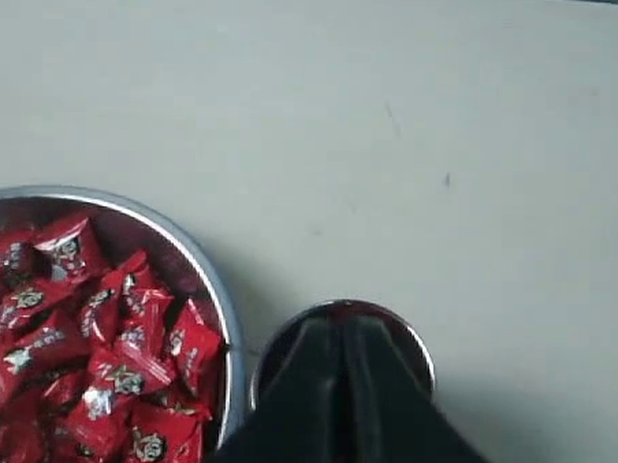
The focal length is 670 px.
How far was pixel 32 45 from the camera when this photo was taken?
47.8 cm

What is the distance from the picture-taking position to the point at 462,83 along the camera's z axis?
429mm

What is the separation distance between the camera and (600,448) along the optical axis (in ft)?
0.99

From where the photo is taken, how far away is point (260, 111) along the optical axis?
42.9cm

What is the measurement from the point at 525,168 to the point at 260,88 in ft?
0.58

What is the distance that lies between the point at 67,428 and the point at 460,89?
294 millimetres

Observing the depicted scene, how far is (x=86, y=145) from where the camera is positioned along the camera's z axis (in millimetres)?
422

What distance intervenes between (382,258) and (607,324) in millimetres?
117

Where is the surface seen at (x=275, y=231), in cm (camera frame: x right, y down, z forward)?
(-1.9, 0.0, 37.7)

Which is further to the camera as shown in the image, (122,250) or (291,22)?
(291,22)

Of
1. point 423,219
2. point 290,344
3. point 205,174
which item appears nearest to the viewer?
point 290,344

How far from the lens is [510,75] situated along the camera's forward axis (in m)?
0.43

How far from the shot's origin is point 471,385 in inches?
12.67

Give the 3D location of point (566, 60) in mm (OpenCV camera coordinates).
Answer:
(171, -113, 435)

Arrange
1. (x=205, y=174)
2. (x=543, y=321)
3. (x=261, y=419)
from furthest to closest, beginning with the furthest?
(x=205, y=174)
(x=543, y=321)
(x=261, y=419)

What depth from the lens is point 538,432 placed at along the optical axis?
1.010 ft

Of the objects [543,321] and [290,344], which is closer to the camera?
[290,344]

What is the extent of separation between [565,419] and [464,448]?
0.851ft

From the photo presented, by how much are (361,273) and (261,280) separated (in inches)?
2.09

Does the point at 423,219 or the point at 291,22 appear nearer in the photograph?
the point at 423,219

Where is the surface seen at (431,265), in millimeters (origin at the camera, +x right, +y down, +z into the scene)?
(65, 18, 358)

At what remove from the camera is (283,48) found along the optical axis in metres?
0.46

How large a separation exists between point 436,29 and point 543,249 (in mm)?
186
